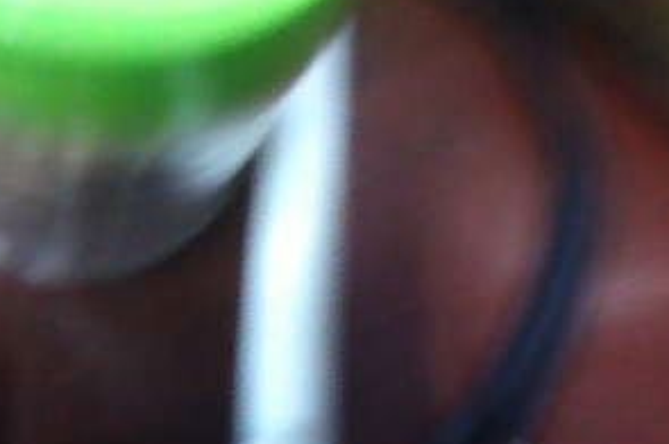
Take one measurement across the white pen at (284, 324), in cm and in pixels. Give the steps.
Physical size ≈ 1.4 cm
Edges: (240, 323), (342, 327)
Size in the image = √((342 - 240)² + (327 - 323)²) = 102 px
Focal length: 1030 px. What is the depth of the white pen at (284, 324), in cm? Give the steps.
Depth = focal length · physical size / size in the image = 1030 · 1.4 / 102 = 14.1 cm
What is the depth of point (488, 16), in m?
0.168
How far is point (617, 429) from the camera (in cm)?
14.0
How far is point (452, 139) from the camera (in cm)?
15.8
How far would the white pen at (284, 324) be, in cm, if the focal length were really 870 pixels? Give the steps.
Depth = focal length · physical size / size in the image = 870 · 1.4 / 102 = 11.9 cm
